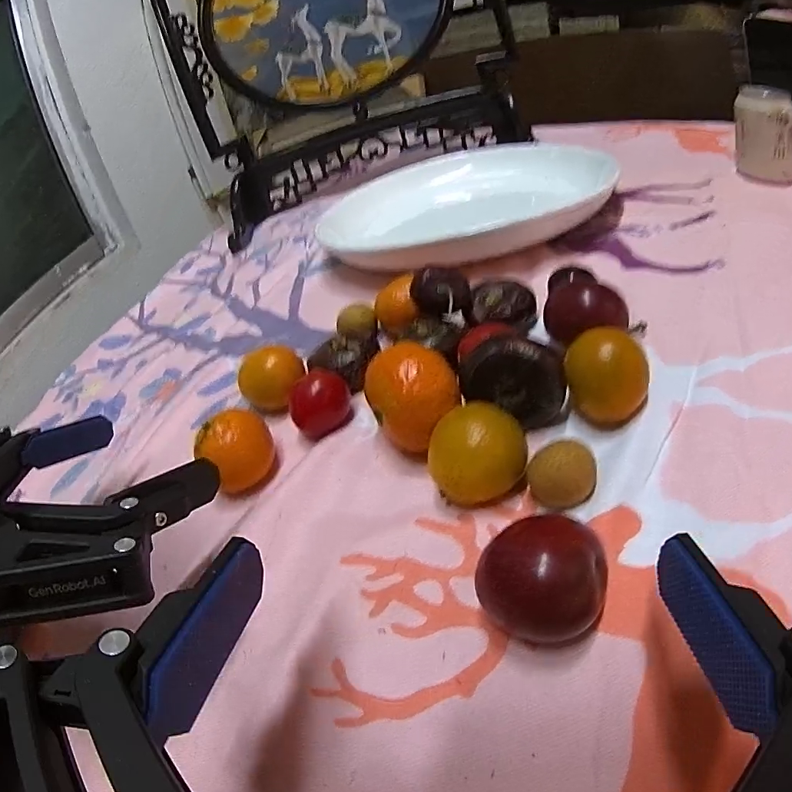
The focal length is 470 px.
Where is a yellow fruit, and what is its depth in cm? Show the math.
Location: (476, 453)
Edge pixels: (433, 479), (521, 426)
Apparent span = √((521 − 433)² + (479 − 426)²) = 103 px
Real span ≈ 3.7 cm
Distance from the camera = focal length × real span / apparent span = 470 × 3.7 / 103 = 16.9 cm
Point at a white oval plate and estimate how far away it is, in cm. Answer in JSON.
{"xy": [463, 207], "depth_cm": 40.6}
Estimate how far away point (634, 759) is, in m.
0.098
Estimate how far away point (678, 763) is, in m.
0.093
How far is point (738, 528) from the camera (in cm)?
14.0
